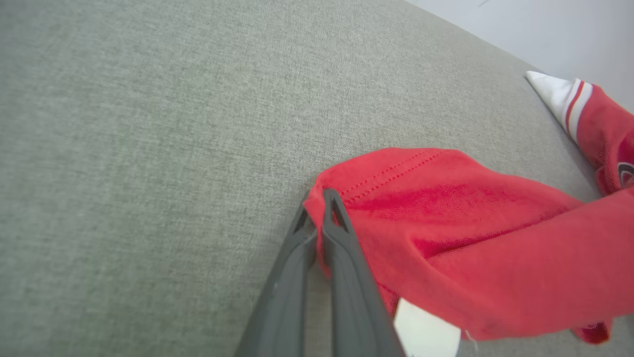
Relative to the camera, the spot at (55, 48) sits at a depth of 9 centimetres.
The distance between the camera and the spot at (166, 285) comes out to 7 centimetres.
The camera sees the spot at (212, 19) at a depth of 12 centimetres.
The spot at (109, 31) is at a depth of 10 centimetres.
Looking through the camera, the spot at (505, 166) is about 15 centimetres away.
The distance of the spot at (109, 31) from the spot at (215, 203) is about 9 centimetres.
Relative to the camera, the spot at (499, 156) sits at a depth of 15 centimetres.
